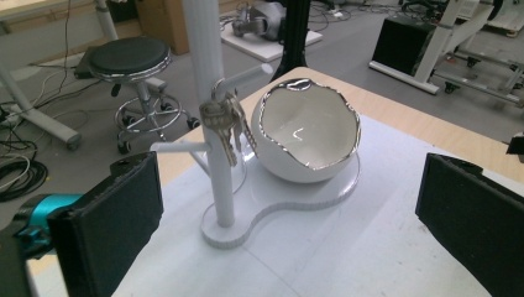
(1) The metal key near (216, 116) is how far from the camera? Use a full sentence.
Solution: The metal key near (216, 116) is at a depth of 7.3 inches.
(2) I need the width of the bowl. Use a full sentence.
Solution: Side to side, the width of the bowl is about 5.1 inches.
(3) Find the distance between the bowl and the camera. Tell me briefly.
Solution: The depth of the bowl is 14.6 inches.
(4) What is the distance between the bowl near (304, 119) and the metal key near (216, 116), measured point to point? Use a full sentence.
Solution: Measured in 3D, the distance from the bowl near (304, 119) to the metal key near (216, 116) is 8.1 inches.
